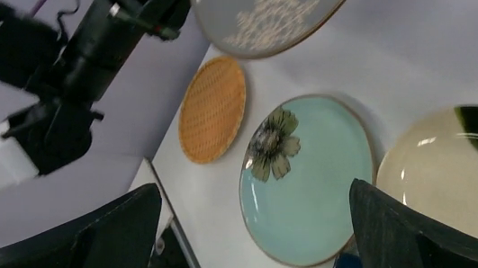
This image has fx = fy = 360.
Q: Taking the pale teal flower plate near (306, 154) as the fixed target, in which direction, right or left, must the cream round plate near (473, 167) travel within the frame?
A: Left.
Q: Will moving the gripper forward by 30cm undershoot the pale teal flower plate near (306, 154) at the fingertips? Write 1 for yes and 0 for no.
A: 0
